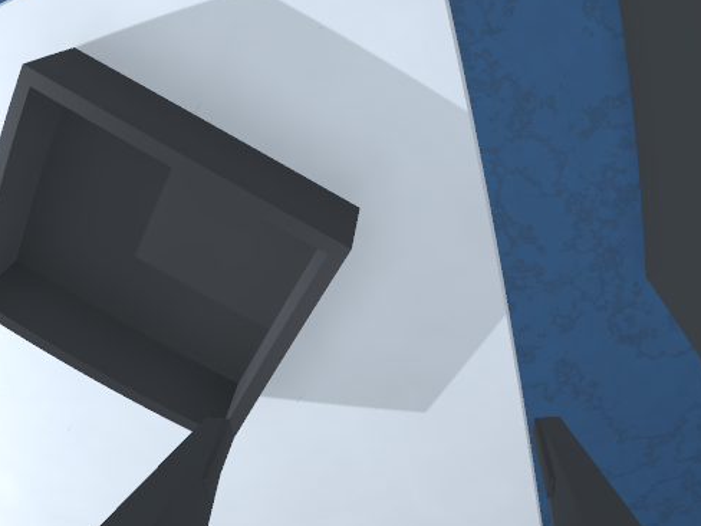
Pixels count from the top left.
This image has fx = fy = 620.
[request] For this image, is the bin at pixel x=148, y=243 less than 20cm away from the camera? Yes or no?
[reply] No
[request] In this picture, how far from the camera is point x=443, y=22? A rough figure will do.
[reply] ~28cm
[request] Who's farther from the camera here, point x=35, y=312 or point x=433, y=62?
[reply] Point x=35, y=312
[request] How far back from the lens is point x=440, y=130? A rough figure will do.
[reply] ~30cm
